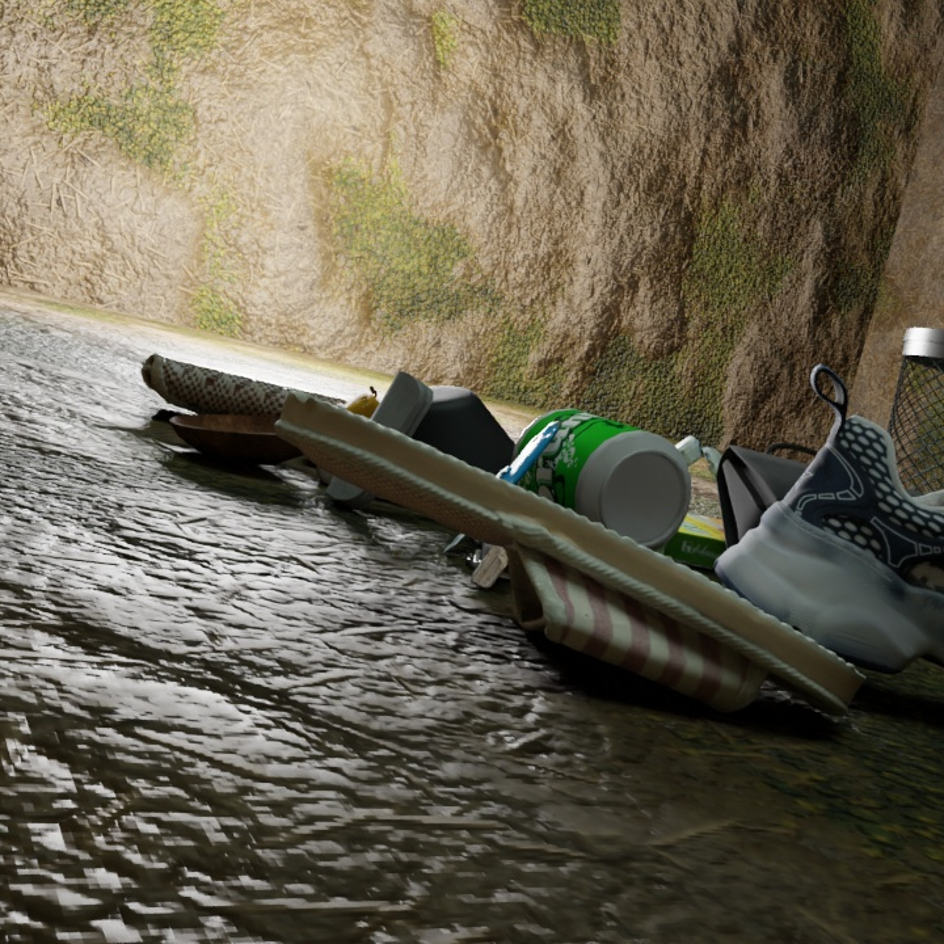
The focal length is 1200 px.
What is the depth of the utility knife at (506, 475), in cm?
75.6
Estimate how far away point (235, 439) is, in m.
0.79
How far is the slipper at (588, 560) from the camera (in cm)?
49.6
